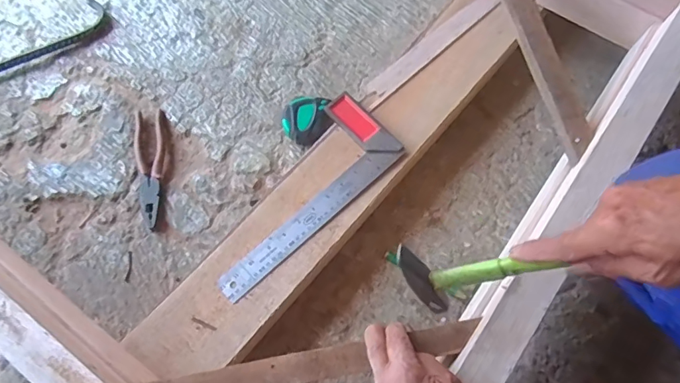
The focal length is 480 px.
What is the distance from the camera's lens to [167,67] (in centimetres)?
78.2

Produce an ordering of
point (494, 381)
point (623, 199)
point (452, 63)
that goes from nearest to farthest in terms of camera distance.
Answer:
point (623, 199), point (494, 381), point (452, 63)

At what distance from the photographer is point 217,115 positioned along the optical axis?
0.75 m

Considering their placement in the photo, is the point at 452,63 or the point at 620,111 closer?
the point at 620,111

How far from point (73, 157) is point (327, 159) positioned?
400mm

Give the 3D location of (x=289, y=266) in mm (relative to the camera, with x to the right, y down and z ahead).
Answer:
(-65, 95, 608)

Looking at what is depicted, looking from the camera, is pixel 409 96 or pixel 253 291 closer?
pixel 253 291

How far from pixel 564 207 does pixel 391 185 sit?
0.22 meters

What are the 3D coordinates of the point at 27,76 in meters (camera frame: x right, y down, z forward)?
(-0.513, -0.189, 0.784)

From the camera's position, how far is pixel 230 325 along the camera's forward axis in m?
0.59

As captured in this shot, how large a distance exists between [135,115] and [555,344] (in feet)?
2.29

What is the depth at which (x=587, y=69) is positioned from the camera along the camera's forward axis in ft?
2.44

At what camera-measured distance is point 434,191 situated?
2.299ft

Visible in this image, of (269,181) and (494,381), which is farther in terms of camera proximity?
(269,181)

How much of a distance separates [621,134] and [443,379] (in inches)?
13.11

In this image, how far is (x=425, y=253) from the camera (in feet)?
2.19

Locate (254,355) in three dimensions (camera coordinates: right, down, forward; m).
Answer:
(-0.114, 0.217, 0.633)

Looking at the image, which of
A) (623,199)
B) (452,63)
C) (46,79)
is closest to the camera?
(623,199)

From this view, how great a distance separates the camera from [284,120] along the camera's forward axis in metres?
0.70

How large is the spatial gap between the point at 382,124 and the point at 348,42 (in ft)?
0.66

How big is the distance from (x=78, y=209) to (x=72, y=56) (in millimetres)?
269

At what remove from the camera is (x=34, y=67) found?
78.8 cm

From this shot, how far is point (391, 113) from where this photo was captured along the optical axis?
2.183ft
